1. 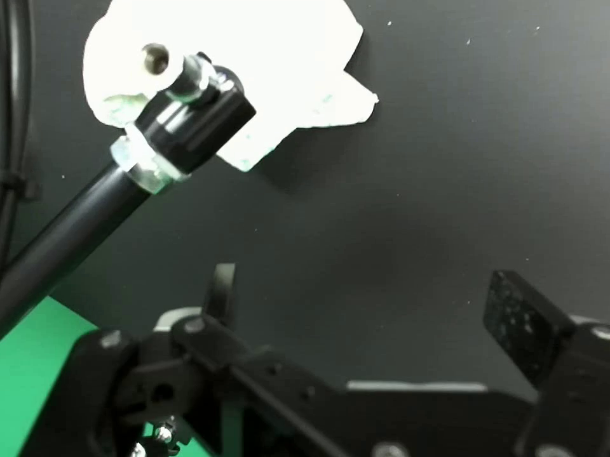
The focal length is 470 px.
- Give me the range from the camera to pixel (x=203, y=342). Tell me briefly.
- The camera is separated from pixel (x=203, y=342) by 4.2 in.
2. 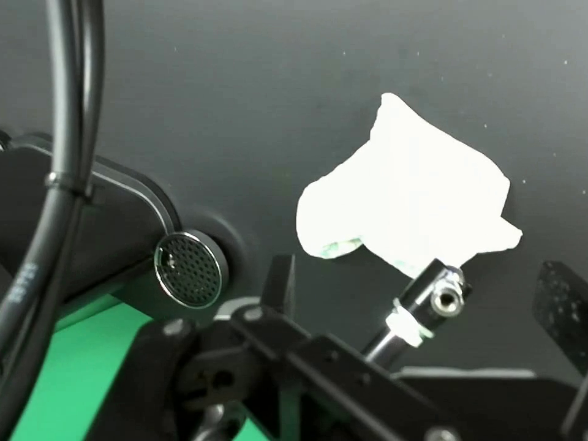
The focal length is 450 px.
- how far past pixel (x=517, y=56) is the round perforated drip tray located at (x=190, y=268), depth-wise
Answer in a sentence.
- The additional distance from the camera to the round perforated drip tray located at (x=190, y=268), beyond pixel (x=517, y=56), is 6.8 in.
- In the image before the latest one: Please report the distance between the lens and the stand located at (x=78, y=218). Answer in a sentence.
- Relative to the camera, the stand located at (x=78, y=218) sits at a depth of 6.9 in.
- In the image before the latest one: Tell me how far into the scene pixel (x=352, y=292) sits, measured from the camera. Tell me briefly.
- Pixel (x=352, y=292) has a depth from the camera of 13.7 in.
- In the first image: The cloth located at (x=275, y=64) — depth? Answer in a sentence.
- The range from the camera to the cloth located at (x=275, y=64) is 11.7 in.
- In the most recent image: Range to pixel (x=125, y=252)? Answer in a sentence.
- Seen from the camera, pixel (x=125, y=252) lies at a depth of 19.3 in.
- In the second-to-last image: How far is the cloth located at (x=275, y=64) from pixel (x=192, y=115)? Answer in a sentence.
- A string stretched from the cloth located at (x=275, y=64) to pixel (x=192, y=115) would measure 5.9 in.
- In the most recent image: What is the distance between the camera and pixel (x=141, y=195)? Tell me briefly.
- Pixel (x=141, y=195) lies at roughly 21.1 in from the camera.
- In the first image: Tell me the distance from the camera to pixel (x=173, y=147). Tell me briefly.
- The z-distance from the camera to pixel (x=173, y=147) is 6.5 in.
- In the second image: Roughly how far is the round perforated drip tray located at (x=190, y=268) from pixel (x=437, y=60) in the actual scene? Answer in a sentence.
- Between the round perforated drip tray located at (x=190, y=268) and pixel (x=437, y=60), the distance is 13.1 in.
